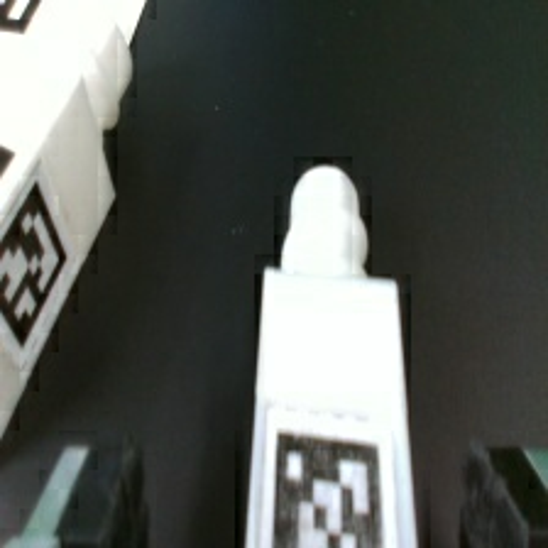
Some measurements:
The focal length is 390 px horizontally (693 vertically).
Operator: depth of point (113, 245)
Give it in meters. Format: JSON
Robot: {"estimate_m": 0.130}
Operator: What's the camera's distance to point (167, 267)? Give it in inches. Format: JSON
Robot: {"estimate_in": 5.0}
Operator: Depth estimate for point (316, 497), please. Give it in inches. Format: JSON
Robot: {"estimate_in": 2.8}
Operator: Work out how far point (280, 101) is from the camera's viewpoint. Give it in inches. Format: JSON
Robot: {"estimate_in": 6.1}
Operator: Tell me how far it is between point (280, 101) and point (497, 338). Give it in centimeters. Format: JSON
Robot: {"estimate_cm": 9.1}
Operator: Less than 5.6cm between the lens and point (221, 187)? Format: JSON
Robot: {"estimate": false}
